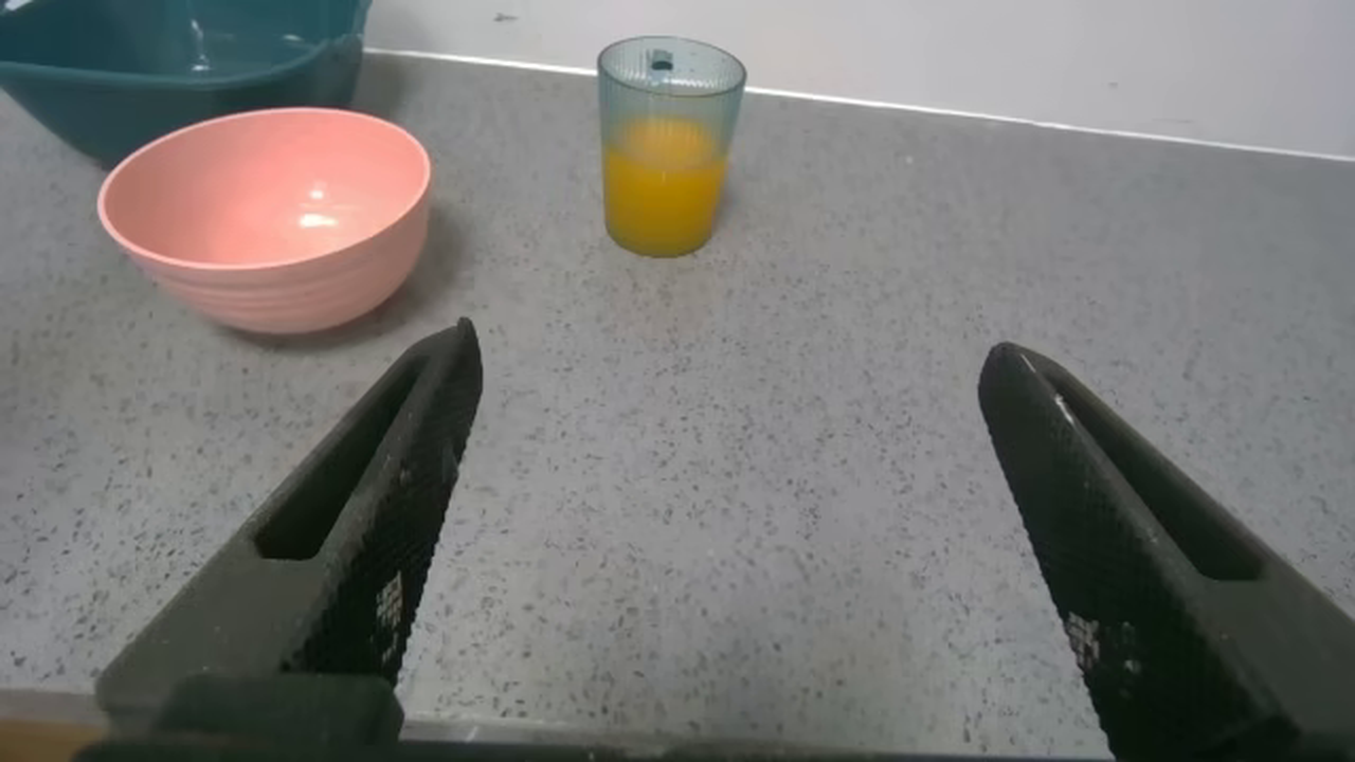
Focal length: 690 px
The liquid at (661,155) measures 7 cm across.
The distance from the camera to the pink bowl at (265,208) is 39 cm.
